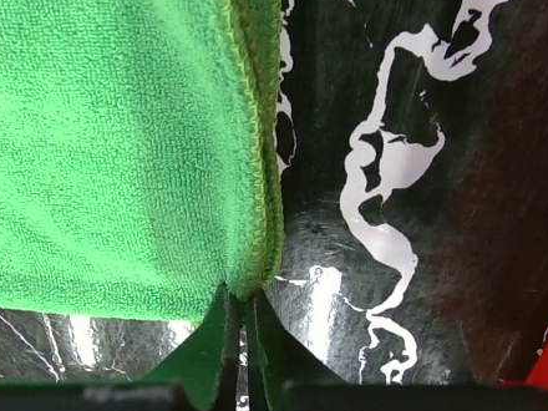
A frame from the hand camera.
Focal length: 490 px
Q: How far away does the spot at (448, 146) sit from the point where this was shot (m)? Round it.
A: 0.13 meters
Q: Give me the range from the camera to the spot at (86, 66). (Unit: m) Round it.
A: 0.12 meters
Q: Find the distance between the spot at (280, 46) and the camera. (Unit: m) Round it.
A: 0.12 meters
